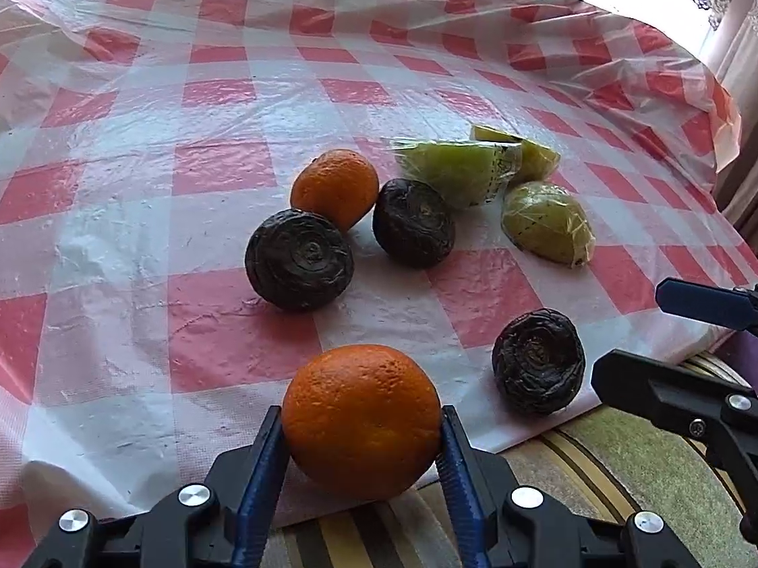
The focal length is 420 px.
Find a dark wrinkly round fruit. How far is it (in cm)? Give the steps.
Pixel: (299, 259)
Opposite edges: (251, 284), (344, 237)
Apparent size = √((344 − 251)² + (284 − 237)²) = 104 px
Real size ≈ 4.0 cm
Depth = focal length × real size / apparent size = 420 × 4.0 / 104 = 16.2 cm
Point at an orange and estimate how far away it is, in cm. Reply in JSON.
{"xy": [362, 417], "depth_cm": 9.8}
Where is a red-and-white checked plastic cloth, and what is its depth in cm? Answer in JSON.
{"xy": [81, 125], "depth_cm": 22.2}
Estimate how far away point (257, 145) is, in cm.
23.3
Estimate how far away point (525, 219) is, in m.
0.214
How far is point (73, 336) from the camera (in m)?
0.133
